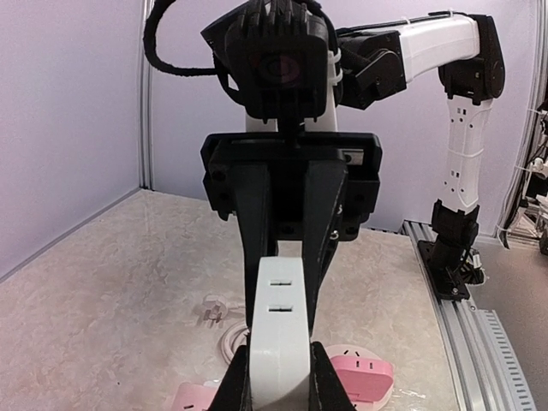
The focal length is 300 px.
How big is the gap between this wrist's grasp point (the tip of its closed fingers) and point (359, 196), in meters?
0.109

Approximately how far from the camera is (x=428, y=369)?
0.320m

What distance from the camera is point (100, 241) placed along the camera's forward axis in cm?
52.4

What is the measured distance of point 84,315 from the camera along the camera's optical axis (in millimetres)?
350

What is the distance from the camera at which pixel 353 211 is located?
17.8 cm

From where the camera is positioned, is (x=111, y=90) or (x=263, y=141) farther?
(x=111, y=90)

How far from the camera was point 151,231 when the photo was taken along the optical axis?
583mm

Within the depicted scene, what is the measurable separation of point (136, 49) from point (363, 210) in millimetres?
780

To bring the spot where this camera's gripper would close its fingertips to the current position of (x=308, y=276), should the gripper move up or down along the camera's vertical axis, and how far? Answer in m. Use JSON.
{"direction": "up", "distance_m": 0.021}

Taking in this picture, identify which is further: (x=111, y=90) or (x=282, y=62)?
(x=111, y=90)

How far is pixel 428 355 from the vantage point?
0.342 meters

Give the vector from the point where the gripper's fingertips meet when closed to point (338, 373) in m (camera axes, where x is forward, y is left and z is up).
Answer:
(0.143, -0.055, -0.098)

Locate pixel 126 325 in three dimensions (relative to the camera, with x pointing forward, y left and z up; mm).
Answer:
(351, 199, -160)

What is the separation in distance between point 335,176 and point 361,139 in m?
0.033

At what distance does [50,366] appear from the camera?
26.0 cm

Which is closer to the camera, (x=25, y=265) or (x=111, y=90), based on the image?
(x=25, y=265)

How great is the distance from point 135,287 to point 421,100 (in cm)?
70.7

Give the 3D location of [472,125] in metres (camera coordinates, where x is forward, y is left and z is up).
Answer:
(0.387, -0.304, 0.124)

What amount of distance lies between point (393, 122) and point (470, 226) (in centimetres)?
31.9

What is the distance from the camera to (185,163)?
820mm

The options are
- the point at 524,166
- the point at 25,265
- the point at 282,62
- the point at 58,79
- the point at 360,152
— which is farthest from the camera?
the point at 524,166

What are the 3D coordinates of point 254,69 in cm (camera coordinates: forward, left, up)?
(10.1, 0.7, 4.9)

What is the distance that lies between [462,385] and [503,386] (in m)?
0.068

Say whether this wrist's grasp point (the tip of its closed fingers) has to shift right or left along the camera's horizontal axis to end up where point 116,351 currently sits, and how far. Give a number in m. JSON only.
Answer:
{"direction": "left", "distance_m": 0.198}

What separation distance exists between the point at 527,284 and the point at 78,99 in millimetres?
1058

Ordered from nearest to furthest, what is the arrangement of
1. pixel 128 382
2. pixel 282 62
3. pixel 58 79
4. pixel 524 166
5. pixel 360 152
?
1. pixel 282 62
2. pixel 360 152
3. pixel 128 382
4. pixel 58 79
5. pixel 524 166

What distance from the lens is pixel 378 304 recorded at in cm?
44.4
